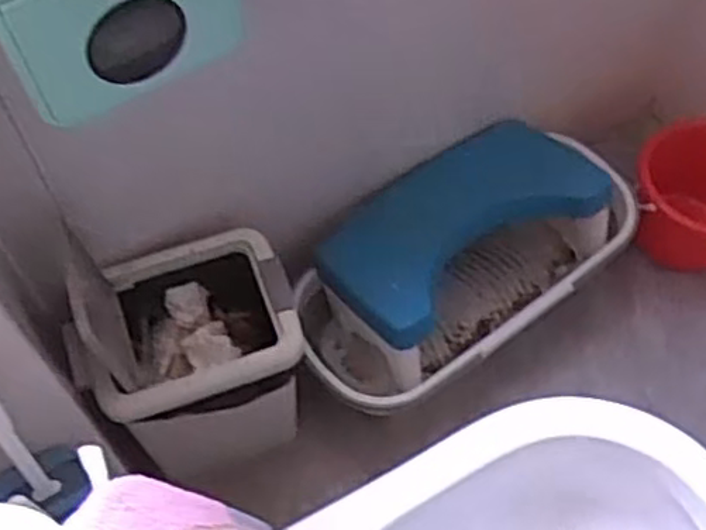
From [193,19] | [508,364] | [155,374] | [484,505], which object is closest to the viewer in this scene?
[193,19]

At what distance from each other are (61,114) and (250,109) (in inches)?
25.57

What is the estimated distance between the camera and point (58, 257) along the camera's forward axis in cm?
94.8

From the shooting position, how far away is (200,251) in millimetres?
1046

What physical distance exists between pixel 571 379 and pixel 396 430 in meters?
0.275

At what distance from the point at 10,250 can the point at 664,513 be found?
73.6 centimetres

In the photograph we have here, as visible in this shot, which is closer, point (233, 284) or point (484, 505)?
point (484, 505)

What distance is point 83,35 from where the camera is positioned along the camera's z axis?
24.05 inches

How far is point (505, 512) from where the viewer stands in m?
0.946

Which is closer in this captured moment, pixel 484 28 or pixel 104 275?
pixel 104 275

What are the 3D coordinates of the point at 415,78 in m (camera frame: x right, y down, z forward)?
(0.099, -0.299, 1.369)

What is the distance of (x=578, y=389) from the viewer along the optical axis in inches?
51.16

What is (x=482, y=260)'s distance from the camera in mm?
1359

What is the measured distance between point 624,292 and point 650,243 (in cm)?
8.5

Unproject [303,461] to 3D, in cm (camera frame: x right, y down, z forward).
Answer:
(-7.2, 28.6, 124.6)

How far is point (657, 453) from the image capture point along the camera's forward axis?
0.840 meters

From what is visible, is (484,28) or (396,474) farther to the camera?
(484,28)

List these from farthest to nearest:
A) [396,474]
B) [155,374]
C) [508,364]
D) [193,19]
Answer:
[508,364] > [155,374] > [396,474] > [193,19]

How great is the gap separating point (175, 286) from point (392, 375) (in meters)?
0.396

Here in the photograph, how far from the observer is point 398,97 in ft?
4.577

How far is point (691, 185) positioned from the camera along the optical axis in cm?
136.3

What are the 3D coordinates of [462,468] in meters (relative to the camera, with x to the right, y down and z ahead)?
(0.108, 0.200, 0.840)

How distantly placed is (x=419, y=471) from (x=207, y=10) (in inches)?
18.45
